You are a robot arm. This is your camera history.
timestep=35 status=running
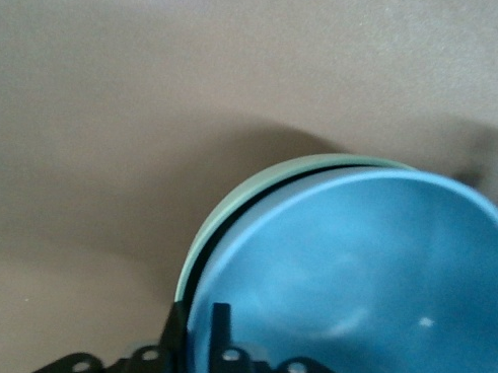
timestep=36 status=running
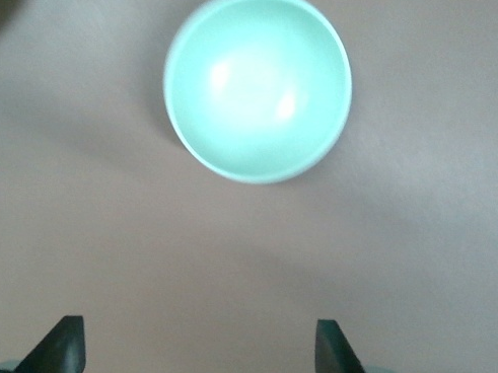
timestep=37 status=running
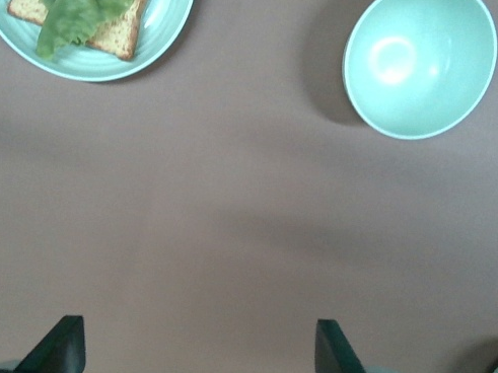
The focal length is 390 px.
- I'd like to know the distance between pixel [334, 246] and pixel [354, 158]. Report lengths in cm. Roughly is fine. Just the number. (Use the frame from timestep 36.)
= 9
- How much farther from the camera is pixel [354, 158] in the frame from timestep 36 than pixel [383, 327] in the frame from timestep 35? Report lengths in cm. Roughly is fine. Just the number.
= 16
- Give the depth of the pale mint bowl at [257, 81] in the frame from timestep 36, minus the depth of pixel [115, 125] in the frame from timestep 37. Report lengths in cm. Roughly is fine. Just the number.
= -7
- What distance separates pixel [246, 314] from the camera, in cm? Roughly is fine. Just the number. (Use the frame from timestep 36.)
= 39
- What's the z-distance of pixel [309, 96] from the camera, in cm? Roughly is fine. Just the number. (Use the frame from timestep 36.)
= 33
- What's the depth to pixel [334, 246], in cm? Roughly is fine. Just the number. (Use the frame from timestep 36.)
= 38
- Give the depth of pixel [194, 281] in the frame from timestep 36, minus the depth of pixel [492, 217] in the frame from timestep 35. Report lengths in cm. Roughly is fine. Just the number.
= 23
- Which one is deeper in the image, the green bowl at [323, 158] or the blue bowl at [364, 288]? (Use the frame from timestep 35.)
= blue bowl
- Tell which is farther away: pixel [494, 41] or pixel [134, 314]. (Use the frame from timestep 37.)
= pixel [134, 314]
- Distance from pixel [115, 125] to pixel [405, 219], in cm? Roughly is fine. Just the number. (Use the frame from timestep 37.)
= 34
